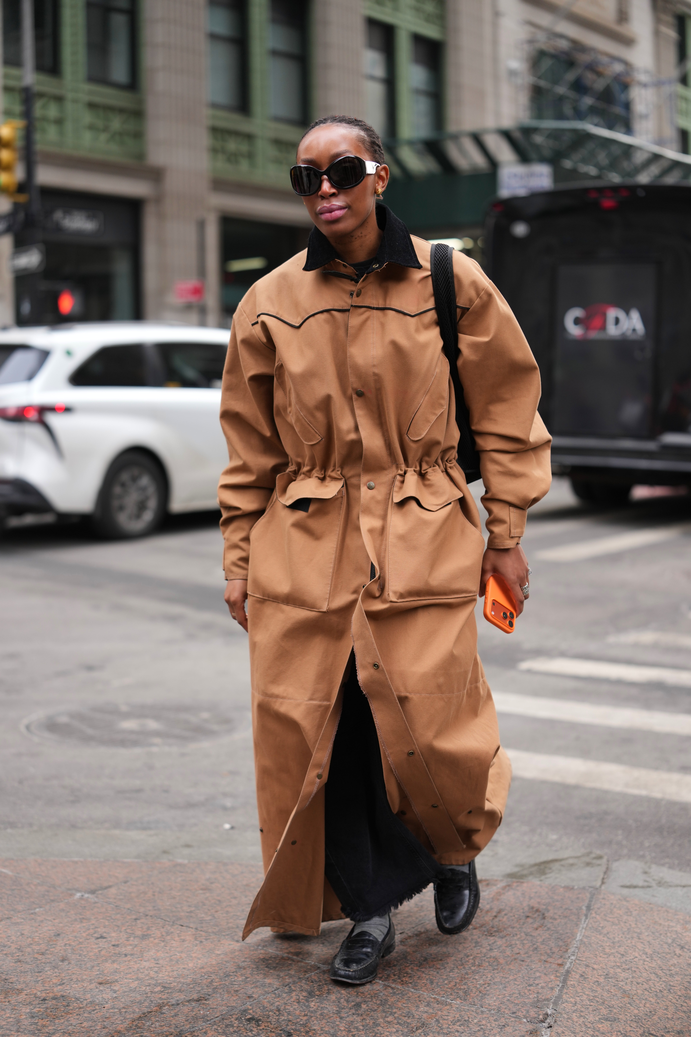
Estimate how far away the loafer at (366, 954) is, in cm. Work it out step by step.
Opposite edges: (390, 916), (346, 982)
Real size ≈ 15.6 cm
Size in the image = √((390 − 346)² + (982 − 916)²) = 79 px
Focal length ≈ 1440 px
Distance = focal length × real size / size in the image = 1440 × 15.6 / 79 = 284.4 cm
